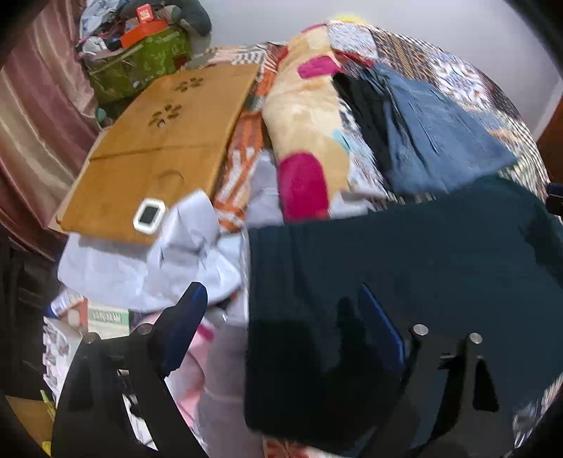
(1) For this image, determine the depth of pixel (321, 259). In millimeters, please.
Solution: 156 mm
(2) Depth order question: does pixel (261, 401) come after pixel (209, 251) going away from the camera? Reply YES or NO.
Solution: NO
(3) So how far is pixel (261, 401) from pixel (209, 251) (millimeters)?
Solution: 181 mm
